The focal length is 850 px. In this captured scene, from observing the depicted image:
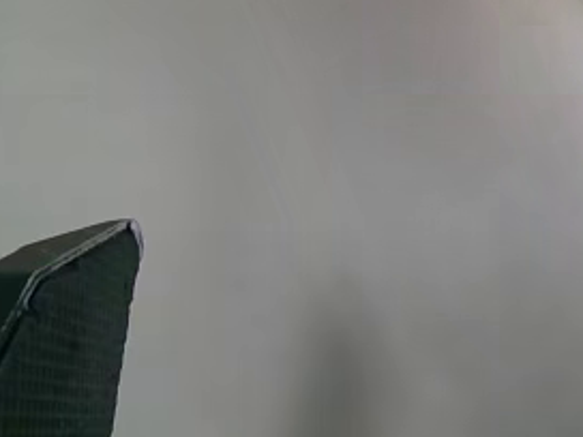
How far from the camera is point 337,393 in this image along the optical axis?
162 mm

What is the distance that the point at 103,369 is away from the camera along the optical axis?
0.091 meters

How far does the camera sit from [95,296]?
0.090 meters

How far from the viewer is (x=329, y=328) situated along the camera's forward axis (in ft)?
0.557

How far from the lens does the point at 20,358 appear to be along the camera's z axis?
7.0 centimetres

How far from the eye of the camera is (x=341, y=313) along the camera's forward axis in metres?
0.172
